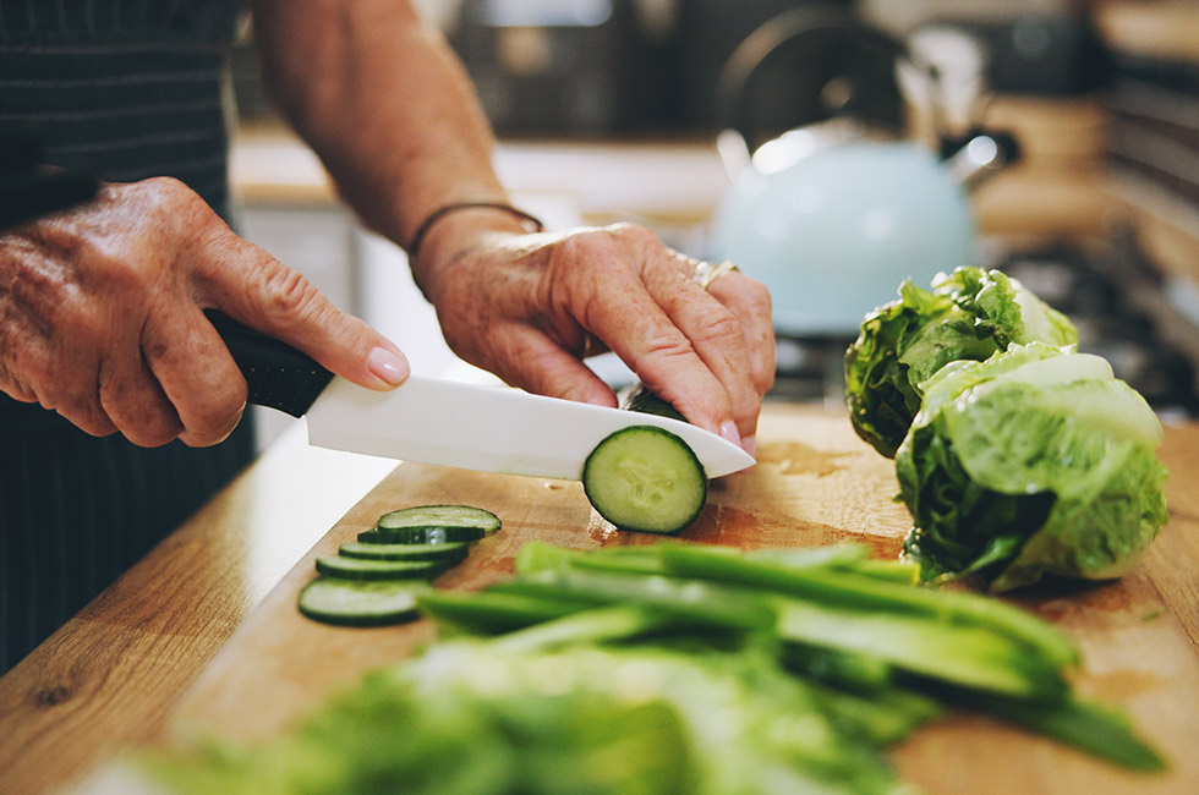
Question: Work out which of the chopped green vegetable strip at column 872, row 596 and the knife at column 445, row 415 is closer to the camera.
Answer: The chopped green vegetable strip.

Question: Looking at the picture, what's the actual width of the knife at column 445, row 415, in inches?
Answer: 1.3 in.

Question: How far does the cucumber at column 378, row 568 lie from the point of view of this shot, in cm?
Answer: 59.2 cm.

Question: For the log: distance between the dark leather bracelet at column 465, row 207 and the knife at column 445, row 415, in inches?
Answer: 5.6 in.

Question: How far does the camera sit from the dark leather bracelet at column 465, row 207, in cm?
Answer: 76.7 cm.

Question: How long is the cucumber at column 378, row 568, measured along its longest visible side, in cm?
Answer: 4.7 cm.

